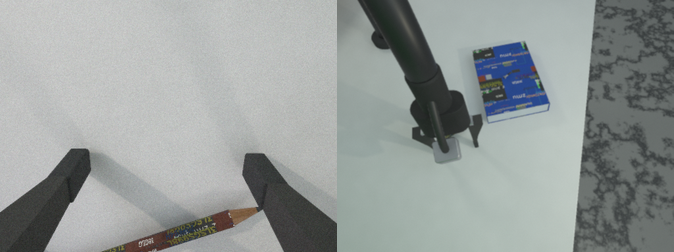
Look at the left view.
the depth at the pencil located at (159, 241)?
5 inches

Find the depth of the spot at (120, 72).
4 inches

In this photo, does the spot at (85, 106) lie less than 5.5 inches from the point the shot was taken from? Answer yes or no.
Yes

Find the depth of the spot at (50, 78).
4 inches

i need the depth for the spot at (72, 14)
4 inches

